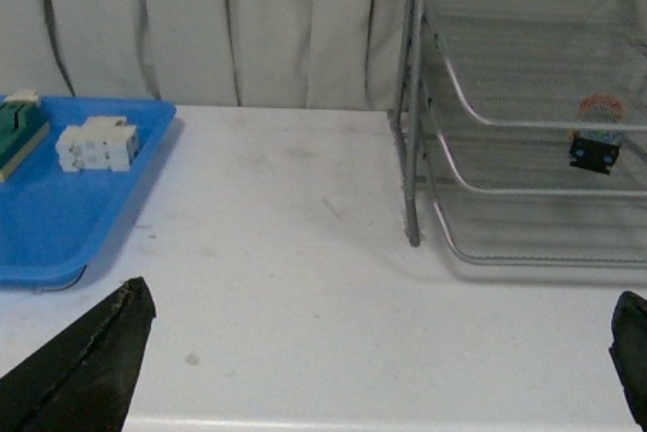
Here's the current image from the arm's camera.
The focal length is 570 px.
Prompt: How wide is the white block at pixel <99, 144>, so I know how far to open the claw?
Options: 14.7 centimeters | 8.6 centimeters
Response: 8.6 centimeters

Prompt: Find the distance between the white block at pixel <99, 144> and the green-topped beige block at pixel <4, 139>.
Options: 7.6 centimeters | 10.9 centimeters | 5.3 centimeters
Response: 10.9 centimeters

